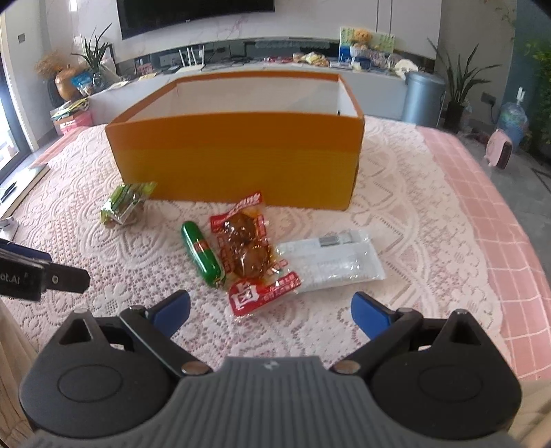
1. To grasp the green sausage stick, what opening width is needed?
Somewhere near 0.020 metres.
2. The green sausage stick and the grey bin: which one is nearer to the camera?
I'd say the green sausage stick.
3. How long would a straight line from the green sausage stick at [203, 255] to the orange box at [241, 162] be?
Roughly 0.103 metres.
